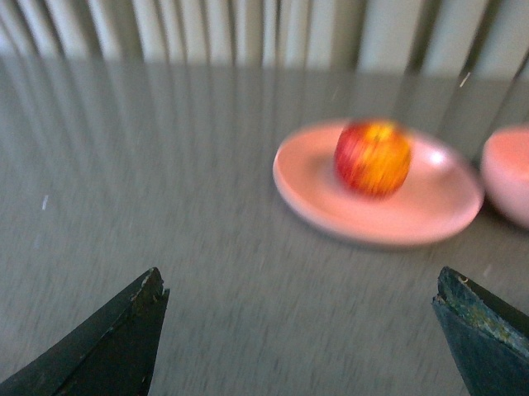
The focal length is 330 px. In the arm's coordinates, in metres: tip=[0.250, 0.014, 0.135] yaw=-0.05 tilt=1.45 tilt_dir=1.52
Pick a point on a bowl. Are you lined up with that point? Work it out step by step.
Bowl: pixel (508, 173)
Where the gripper would land if it went straight down: below the image
Gap right in the image ≈ 0.198 m
Gap up in the image ≈ 0.166 m
Image right, in the arm's axes = (cos(yaw), sin(yaw)) = (cos(-0.05), sin(-0.05)) = (0.999, -0.050)
Image up, in the arm's axes = (-sin(yaw), cos(yaw)) = (0.050, 0.999)
Move = gap right × image right + gap up × image up = 0.198 × (0.999, -0.050) + 0.166 × (0.050, 0.999) = (0.206, 0.156) m
New position = tip + move = (0.250, 0.014) + (0.206, 0.156) = (0.456, 0.170) m
Distance to move = √(0.206² + 0.156²) = 0.258 m
Lined up (within 0.02 m)? 0.258 ≥ 0.02, so no
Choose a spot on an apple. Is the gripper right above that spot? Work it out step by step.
Apple: pixel (373, 157)
Where the gripper would land if it went straight down: below the image
Gap right in the image ≈ 0.087 m
Gap up in the image ≈ 0.183 m
Image right, in the arm's axes = (cos(yaw), sin(yaw)) = (cos(-0.05), sin(-0.05)) = (0.999, -0.050)
Image up, in the arm's axes = (-sin(yaw), cos(yaw)) = (0.050, 0.999)
Move = gap right × image right + gap up × image up = 0.087 × (0.999, -0.050) + 0.183 × (0.050, 0.999) = (0.096, 0.178) m
New position = tip + move = (0.250, 0.014) + (0.096, 0.178) = (0.346, 0.192) m
Distance to move = √(0.096² + 0.178²) = 0.202 m
Lined up (within 0.02 m)? 0.202 ≥ 0.02, so no
